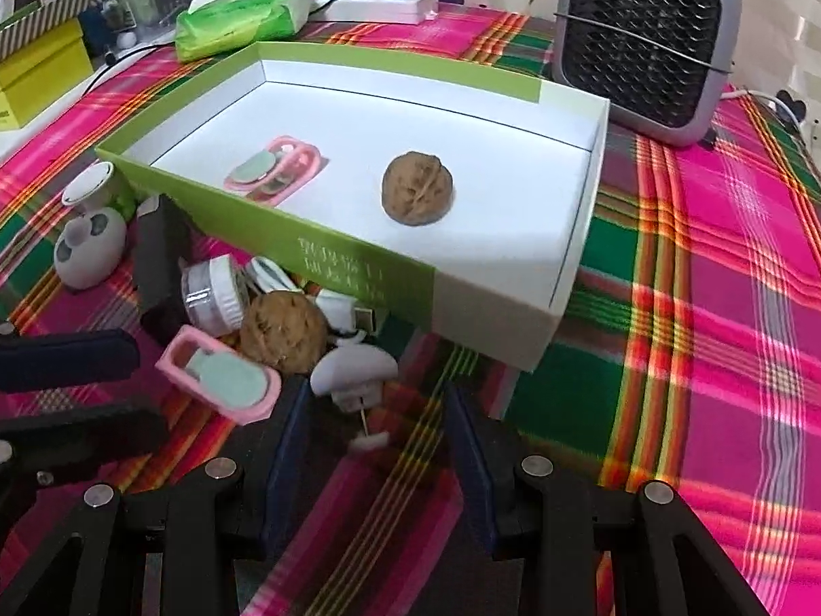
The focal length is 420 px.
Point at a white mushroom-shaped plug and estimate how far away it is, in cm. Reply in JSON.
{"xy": [351, 373], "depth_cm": 11.3}
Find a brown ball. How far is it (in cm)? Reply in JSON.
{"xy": [415, 193], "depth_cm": 16.0}
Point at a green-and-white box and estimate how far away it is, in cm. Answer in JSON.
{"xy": [464, 291], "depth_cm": 11.7}
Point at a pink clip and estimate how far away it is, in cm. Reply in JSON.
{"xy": [189, 340], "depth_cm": 12.6}
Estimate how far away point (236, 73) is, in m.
0.26
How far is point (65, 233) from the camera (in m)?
0.17
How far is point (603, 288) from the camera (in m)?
0.15
